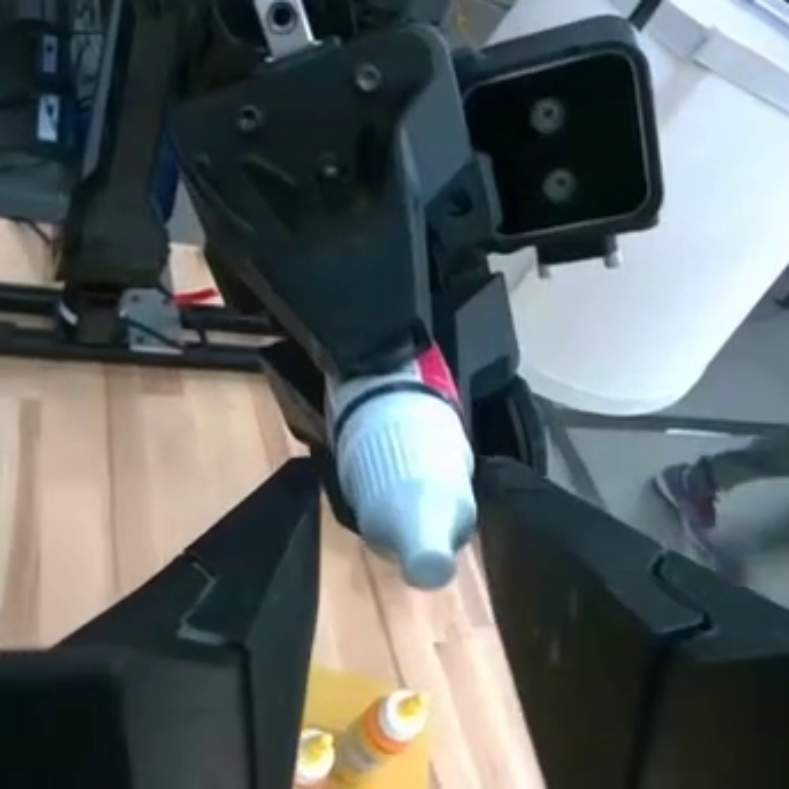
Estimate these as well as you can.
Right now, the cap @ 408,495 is 0.023 meters from the gripper tips.
